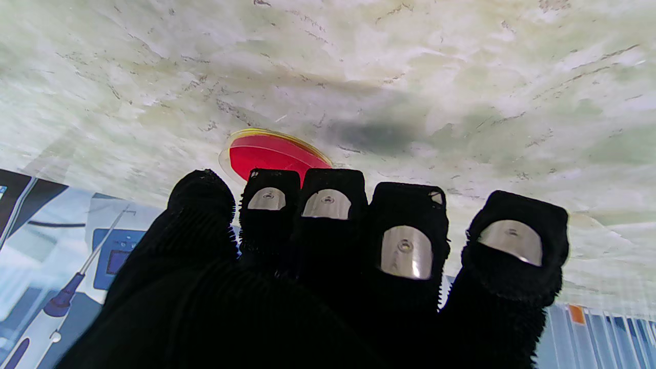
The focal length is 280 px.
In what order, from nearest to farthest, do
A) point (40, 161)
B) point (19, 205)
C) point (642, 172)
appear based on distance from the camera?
point (642, 172) < point (40, 161) < point (19, 205)

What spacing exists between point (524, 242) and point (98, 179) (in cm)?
47.6

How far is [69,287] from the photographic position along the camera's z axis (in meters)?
0.432

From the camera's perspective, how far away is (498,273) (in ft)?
0.213

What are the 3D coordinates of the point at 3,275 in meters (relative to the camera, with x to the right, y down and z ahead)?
(-0.522, 0.149, 0.443)

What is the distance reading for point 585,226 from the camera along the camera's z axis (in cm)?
20.2

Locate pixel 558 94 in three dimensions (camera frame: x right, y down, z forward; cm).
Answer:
(9.6, -3.7, 11.4)

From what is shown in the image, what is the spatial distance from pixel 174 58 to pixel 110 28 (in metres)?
0.031

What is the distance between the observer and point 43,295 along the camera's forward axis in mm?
426

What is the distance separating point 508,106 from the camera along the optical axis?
125 millimetres

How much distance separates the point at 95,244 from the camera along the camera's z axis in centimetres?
46.9

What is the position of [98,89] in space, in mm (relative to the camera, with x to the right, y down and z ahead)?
(-151, -63, 185)

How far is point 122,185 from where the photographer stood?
1.246 feet

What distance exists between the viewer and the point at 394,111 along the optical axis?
0.470 feet

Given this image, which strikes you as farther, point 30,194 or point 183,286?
point 30,194

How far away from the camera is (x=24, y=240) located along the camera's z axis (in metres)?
0.474

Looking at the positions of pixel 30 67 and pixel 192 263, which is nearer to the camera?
pixel 192 263

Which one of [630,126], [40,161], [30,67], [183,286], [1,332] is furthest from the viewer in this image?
[1,332]

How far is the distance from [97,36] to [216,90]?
6.2 centimetres

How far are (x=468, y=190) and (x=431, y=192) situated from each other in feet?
0.440

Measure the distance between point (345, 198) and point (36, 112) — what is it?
1.008 ft

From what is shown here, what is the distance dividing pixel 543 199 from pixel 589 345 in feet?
1.428

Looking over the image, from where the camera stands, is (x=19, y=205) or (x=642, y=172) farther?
(x=19, y=205)
